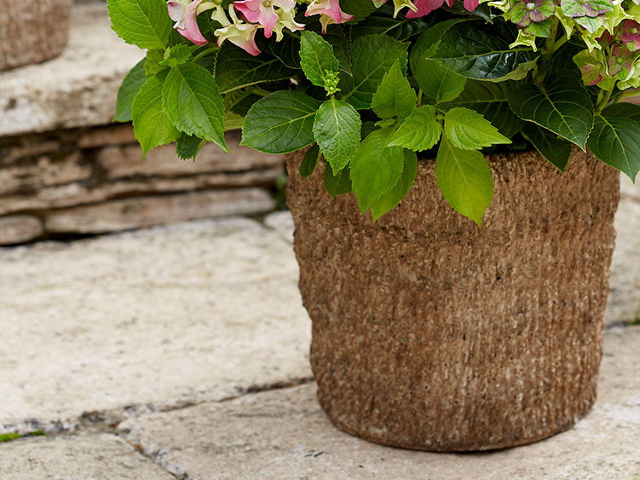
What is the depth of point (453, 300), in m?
2.705
